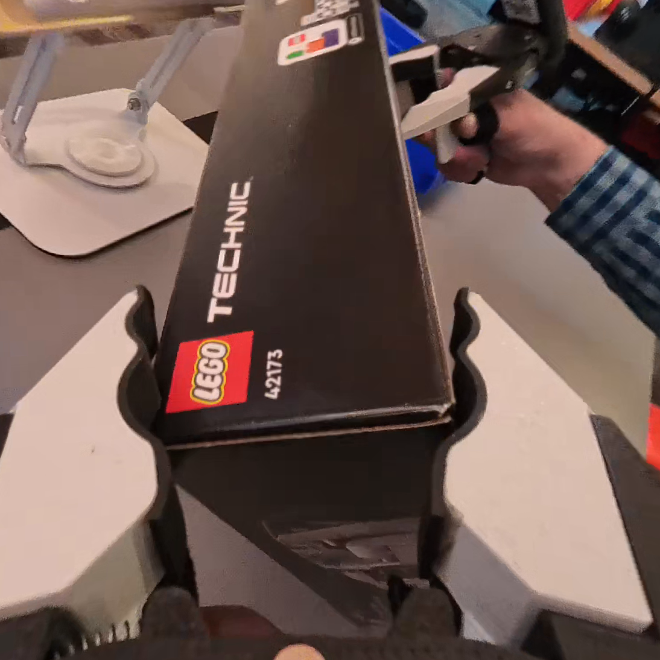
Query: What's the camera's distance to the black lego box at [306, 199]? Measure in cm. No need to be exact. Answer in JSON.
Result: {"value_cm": 14}
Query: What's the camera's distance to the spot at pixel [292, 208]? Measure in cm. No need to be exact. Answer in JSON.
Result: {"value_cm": 14}
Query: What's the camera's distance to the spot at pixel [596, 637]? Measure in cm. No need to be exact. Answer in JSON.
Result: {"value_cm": 6}
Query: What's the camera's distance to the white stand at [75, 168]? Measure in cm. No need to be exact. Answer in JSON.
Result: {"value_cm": 40}
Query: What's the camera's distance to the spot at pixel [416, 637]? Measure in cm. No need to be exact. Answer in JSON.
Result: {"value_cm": 5}
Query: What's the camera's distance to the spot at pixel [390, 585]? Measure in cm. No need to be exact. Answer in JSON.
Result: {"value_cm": 18}
